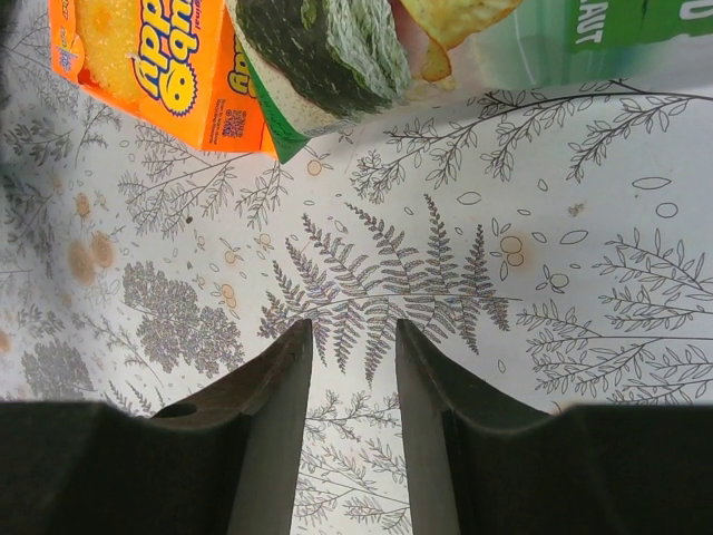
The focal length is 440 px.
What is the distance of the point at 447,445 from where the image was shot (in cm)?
6.3

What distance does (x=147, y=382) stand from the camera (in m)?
0.366

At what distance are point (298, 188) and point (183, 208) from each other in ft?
0.322

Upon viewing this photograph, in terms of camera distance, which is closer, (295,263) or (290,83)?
(290,83)

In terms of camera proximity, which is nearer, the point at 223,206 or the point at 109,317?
the point at 223,206

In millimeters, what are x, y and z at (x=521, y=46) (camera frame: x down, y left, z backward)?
(-54, -39, -103)

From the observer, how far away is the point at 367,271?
228mm

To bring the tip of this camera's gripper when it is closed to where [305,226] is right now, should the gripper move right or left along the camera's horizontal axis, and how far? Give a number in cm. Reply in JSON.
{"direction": "left", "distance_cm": 2.7}

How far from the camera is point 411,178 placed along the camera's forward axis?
203mm

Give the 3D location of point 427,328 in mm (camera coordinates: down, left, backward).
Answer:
(28, -35, -218)

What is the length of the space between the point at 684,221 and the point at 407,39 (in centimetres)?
12.1

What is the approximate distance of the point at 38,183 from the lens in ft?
1.241

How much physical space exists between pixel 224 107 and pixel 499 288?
152mm

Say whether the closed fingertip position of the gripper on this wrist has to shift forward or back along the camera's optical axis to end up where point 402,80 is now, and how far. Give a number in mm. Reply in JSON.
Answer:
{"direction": "back", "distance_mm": 30}

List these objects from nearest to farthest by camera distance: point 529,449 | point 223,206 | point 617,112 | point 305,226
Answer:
point 529,449, point 617,112, point 305,226, point 223,206

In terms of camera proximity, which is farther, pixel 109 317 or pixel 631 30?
pixel 109 317

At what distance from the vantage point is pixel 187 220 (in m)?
0.289

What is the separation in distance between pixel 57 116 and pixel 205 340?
21.4cm

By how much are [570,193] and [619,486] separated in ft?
0.531

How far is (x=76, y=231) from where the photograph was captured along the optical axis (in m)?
0.365

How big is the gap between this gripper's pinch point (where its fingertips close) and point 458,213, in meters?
0.080

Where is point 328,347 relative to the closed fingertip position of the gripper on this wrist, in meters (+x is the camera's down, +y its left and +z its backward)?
(0.024, 0.015, -0.105)

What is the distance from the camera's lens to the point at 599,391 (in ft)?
0.600

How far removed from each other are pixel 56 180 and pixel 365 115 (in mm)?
339

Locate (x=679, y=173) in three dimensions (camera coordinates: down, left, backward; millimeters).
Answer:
(-35, -113, -151)

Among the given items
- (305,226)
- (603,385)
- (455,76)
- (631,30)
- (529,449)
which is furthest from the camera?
(305,226)

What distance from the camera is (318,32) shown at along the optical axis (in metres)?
0.114
